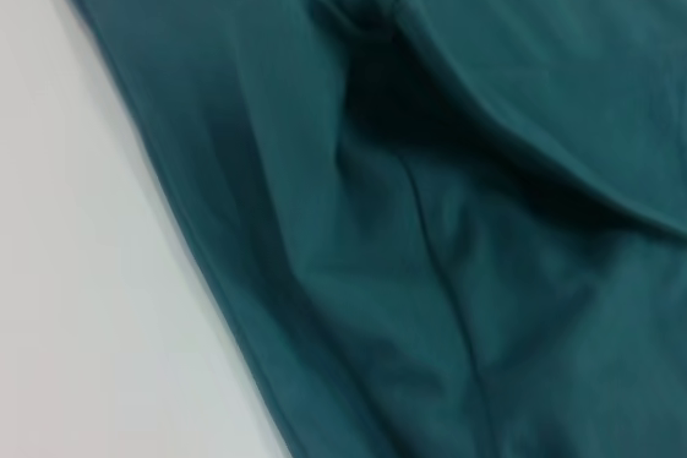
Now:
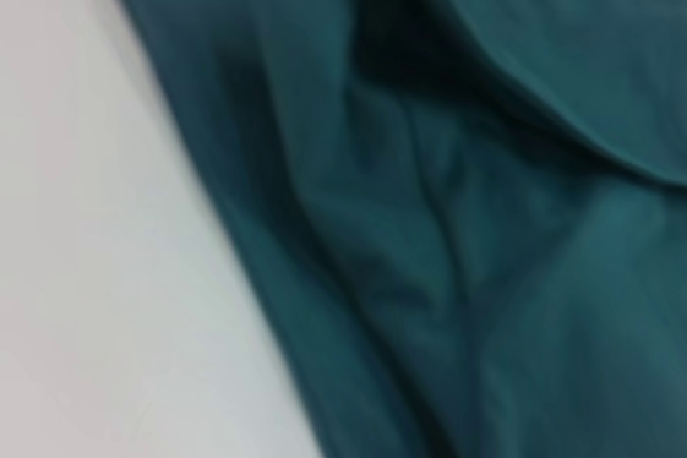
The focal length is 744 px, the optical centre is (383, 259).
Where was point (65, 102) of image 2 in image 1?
[131, 213]
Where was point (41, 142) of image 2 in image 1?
[105, 259]
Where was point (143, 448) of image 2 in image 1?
out of view
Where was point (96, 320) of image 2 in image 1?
out of view
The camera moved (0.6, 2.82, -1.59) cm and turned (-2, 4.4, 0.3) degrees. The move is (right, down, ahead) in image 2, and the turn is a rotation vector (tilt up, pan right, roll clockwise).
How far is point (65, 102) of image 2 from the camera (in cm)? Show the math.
Same point in image 1: (131, 213)
Lens distortion: small
Corrected for the turn = (131, 213) rotated by (2, -4.4, -0.3) degrees = (64, 187)
Shift in y = 187 - 102 = 85 px
Pixels from centre = 187 - 259 = -72 px
Depth = (focal length · move down - pixels from centre · move ahead) / shift = (744 · 2.82 - (-72) · (-1.59)) / 85 = (2098.08 - 114.48) / 85 = 1983.6 / 85 = 23.3 cm
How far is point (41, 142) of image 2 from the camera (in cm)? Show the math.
Same point in image 1: (105, 259)
Lens distortion: small
Corrected for the turn = (105, 259) rotated by (2, -4.4, -0.3) degrees = (38, 234)
Shift in y = 234 - 142 = 92 px
Pixels from centre = 234 - 259 = -25 px
Depth = (focal length · move down - pixels from centre · move ahead) / shift = (744 · 2.82 - (-25) · (-1.59)) / 92 = (2098.08 - 39.75) / 92 = 2058.33 / 92 = 22.4 cm
